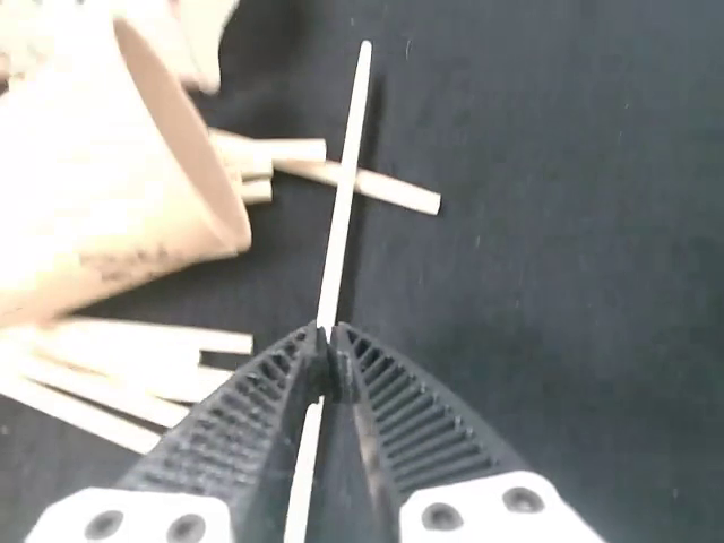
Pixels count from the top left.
Depth-wise, the long chopstick at pixel (345, 181) exceeds the surface at (474, 403) by 0.026 meters.
Depth-wise, the surface at (692, 200) exceeds the surface at (127, 236) by 0.049 meters.
The scene depth at the short stick at pixel (385, 195) is 0.193 meters.
Seen from the camera, the surface at (698, 164) lies at a depth of 0.192 meters.
Judging by eye, the surface at (545, 368) is 0.170 meters from the camera.
